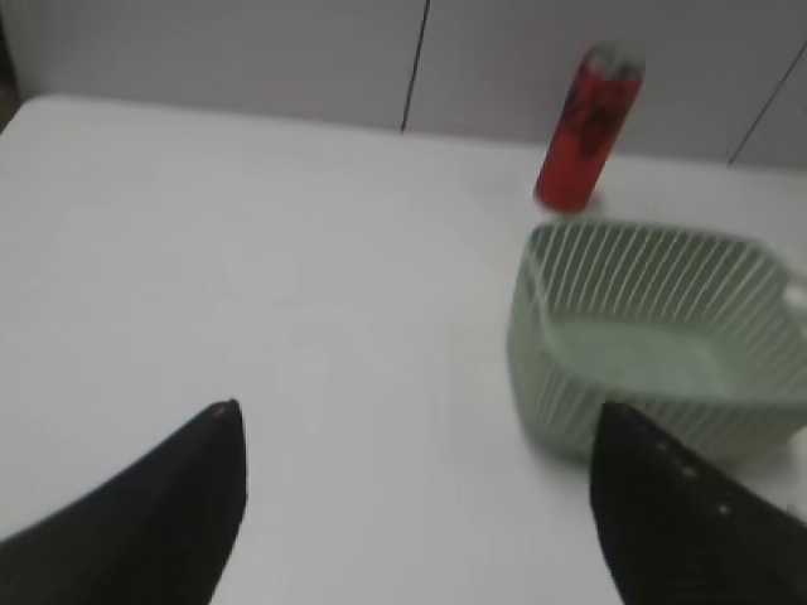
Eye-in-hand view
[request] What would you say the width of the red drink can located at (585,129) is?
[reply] That'd be about 5.6 cm.
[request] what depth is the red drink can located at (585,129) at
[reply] I'd say 60.2 cm.
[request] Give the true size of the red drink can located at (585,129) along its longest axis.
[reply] Somewhere around 16.4 cm.
